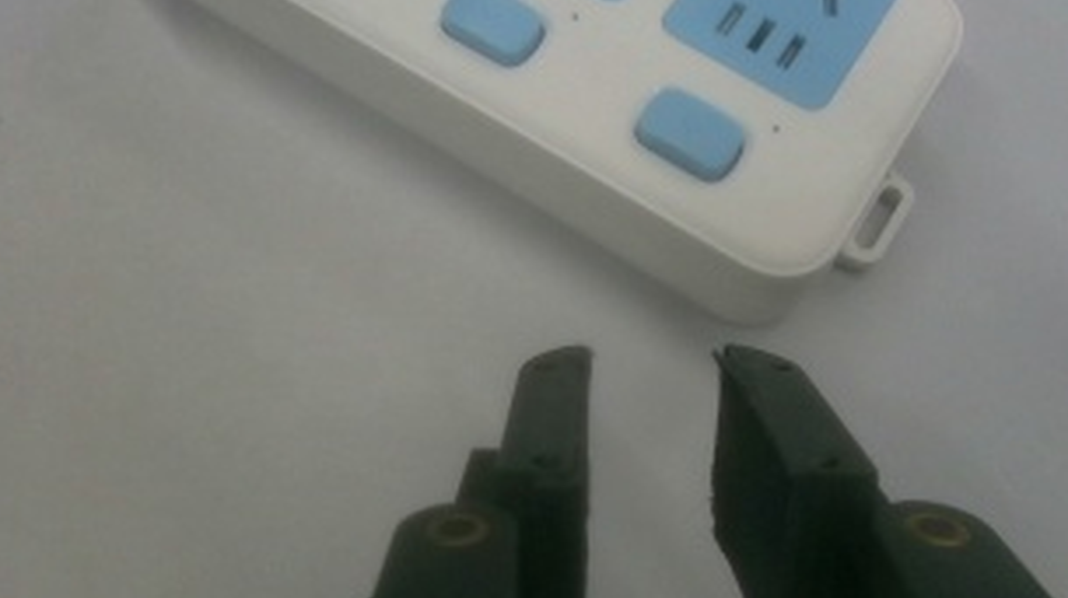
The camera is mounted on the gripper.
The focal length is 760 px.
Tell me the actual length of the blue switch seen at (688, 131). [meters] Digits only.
0.018
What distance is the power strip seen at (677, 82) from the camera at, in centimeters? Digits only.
13.6
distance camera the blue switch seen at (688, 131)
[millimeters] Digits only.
132
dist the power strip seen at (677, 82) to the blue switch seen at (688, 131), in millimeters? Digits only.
11
